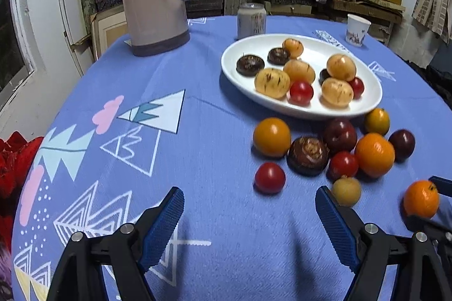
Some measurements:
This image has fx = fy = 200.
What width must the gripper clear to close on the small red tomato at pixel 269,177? Approximately 2.7 cm.
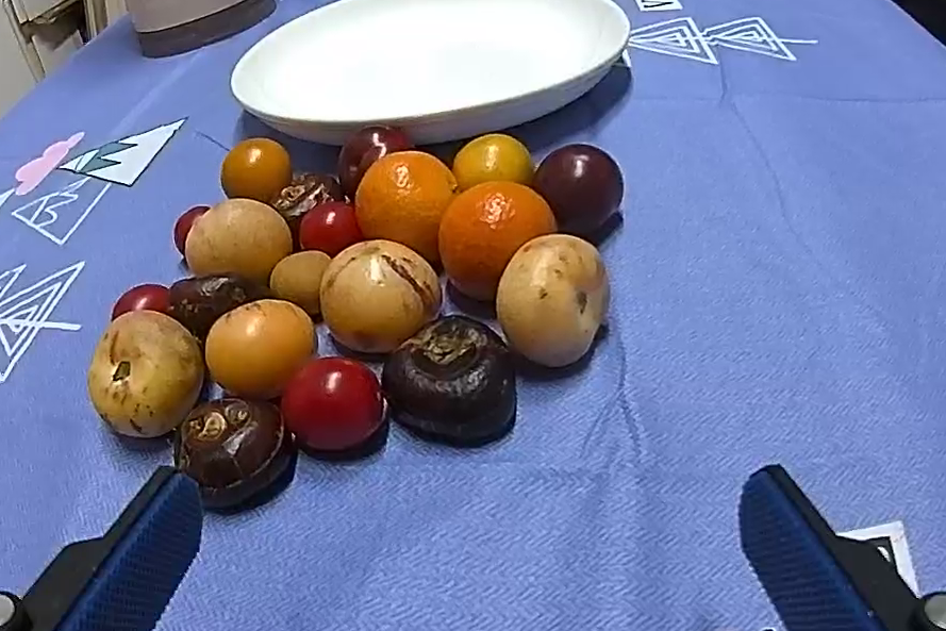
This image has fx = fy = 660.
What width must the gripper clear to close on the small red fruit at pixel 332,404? Approximately 3.3 cm.
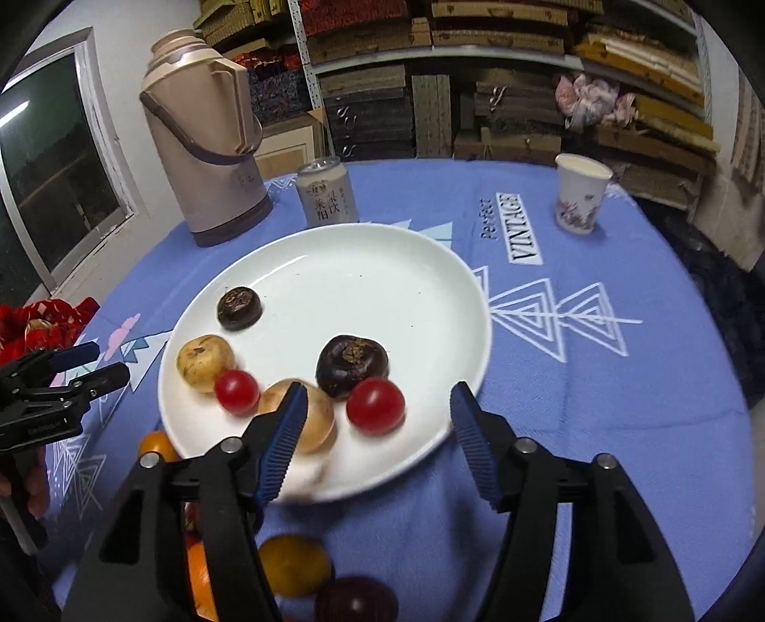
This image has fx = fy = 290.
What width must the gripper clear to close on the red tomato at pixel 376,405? Approximately 3.1 cm.
